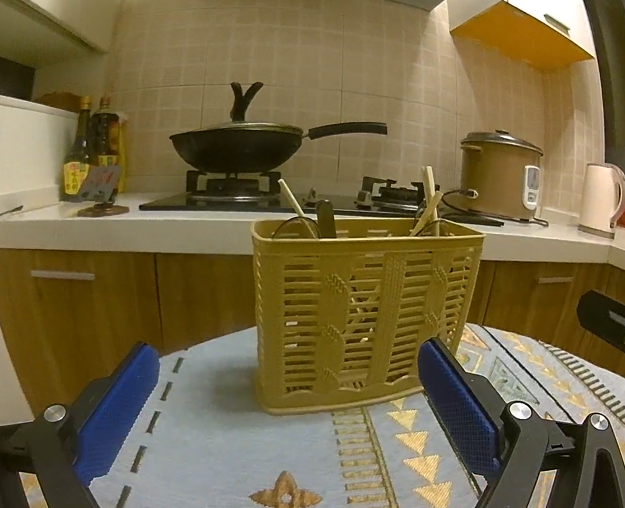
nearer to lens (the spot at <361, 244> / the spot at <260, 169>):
the spot at <361, 244>
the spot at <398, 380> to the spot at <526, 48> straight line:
137 cm
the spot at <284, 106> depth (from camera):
95 cm
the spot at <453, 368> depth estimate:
9 cm
